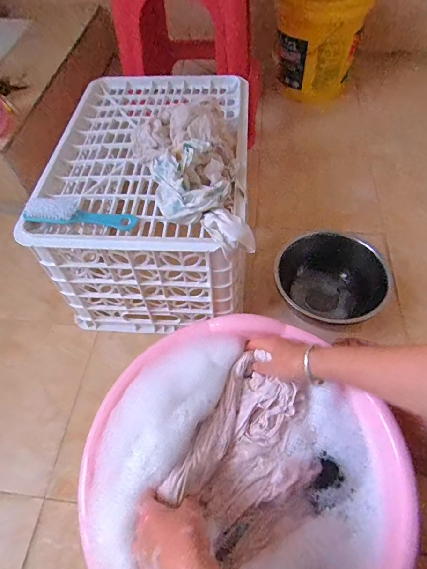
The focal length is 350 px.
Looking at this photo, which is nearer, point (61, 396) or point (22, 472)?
point (22, 472)

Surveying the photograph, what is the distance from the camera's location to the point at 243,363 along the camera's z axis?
1.637 ft

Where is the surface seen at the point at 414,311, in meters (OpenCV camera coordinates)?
(0.400, 0.054, 0.691)

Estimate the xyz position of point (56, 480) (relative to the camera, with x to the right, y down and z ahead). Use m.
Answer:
(-0.255, 0.319, 0.556)

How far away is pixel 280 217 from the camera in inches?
35.10

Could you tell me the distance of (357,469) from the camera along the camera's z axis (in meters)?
0.451

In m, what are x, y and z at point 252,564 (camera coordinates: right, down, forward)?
(0.043, 0.310, 0.380)

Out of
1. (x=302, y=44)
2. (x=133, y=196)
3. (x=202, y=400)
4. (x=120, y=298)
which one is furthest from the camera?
(x=302, y=44)

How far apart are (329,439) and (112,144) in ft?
1.943

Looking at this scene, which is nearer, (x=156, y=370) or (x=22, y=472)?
(x=156, y=370)

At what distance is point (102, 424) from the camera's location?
44.0cm

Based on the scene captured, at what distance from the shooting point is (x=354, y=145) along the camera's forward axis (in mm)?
1155

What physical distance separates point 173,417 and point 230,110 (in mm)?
577

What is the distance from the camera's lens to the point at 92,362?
0.676 meters

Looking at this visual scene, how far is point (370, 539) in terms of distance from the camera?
400mm

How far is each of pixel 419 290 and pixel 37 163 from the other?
0.976 m

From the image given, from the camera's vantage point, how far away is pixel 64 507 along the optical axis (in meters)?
0.532

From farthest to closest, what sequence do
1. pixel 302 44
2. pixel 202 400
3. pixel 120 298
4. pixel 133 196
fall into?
pixel 302 44 → pixel 120 298 → pixel 133 196 → pixel 202 400

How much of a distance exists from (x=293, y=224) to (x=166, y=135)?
1.449 feet

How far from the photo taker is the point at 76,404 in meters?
0.635

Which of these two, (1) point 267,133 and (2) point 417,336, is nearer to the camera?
(2) point 417,336

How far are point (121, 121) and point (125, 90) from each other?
0.133 metres

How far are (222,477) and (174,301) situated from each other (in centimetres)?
28.7
